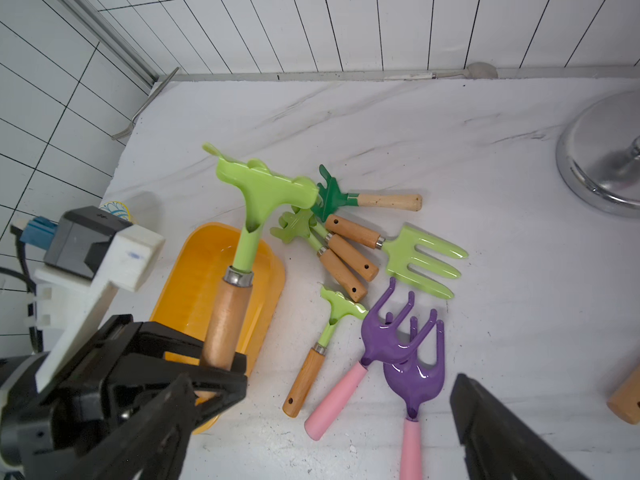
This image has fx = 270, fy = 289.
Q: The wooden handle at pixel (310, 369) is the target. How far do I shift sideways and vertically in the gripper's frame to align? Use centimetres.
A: left by 2.2 centimetres; down by 20.6 centimetres
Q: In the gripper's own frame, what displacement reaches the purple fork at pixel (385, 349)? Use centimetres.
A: right by 7.2 centimetres; down by 17.4 centimetres; forward by 18.1 centimetres
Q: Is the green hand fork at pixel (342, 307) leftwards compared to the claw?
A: no
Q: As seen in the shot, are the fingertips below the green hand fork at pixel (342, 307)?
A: yes
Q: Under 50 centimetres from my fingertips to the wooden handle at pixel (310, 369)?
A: yes
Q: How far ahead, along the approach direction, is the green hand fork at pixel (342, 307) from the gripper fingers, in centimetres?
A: about 22.9 centimetres
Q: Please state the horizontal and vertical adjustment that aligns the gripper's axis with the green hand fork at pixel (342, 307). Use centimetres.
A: right by 2.0 centimetres; down by 15.4 centimetres
